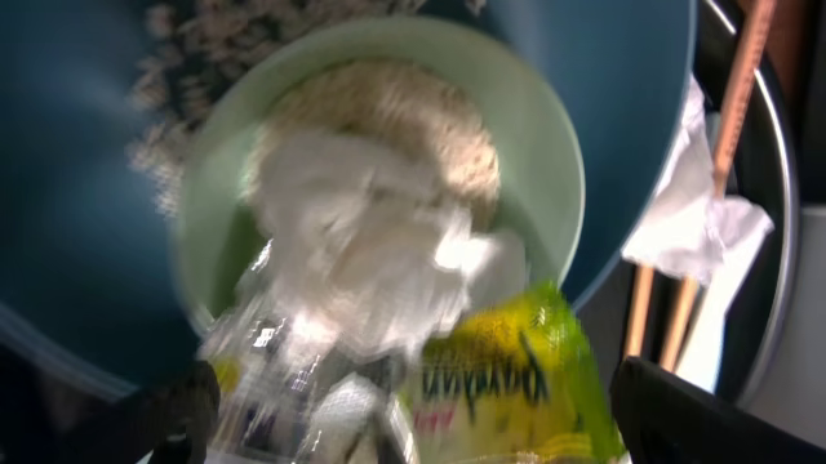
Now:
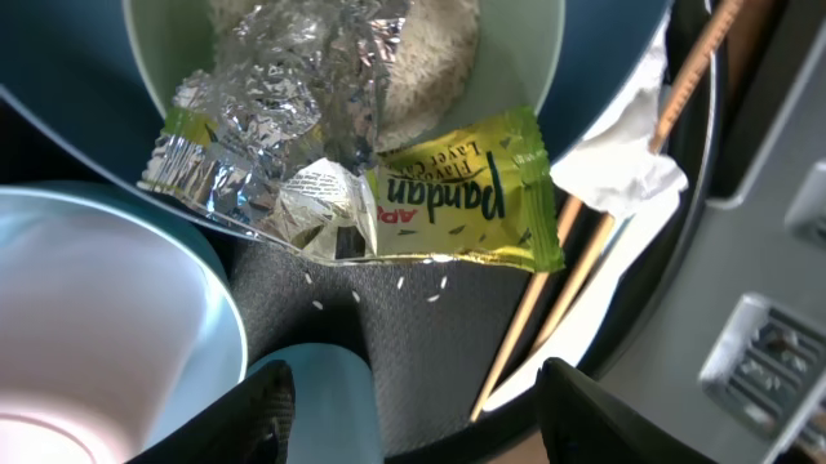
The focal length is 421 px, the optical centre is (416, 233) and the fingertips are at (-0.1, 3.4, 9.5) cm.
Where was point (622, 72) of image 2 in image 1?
[659, 156]
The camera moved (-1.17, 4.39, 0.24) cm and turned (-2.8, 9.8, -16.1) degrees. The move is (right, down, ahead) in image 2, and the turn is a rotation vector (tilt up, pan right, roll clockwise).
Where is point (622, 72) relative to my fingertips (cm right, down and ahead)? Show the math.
In image 1: (659, 156)
Lens distortion: small
Corrected for the turn = (659, 156) rotated by (2.8, -9.8, 16.1) degrees = (586, 198)
Disparity in y = 198 - 72 = 126 px
Pixels from centre = 198 - 233 = -35 px
Depth = (focal length * move down - pixels from centre * move ahead) / disparity = (421 * 4.39 - (-35) * 0.24) / 126 = (1848.19 - (-8.4)) / 126 = 1856.59 / 126 = 14.7 cm
Right of the camera = (x - centre x) * depth / focal length = (622 - 416) * 14.7 / 421 = 7.2 cm
Down from the camera = (y - centre y) * depth / focal length = (72 - 233) * 14.7 / 421 = -5.6 cm
From the fingertips = (right, down, depth) - fingertips = (7.2, -5.6, 14.7) - (-0.1, 3.4, 9.5) = (7.3, -9.0, 5.2) cm
If I closed now, would that point be between the fingertips? no
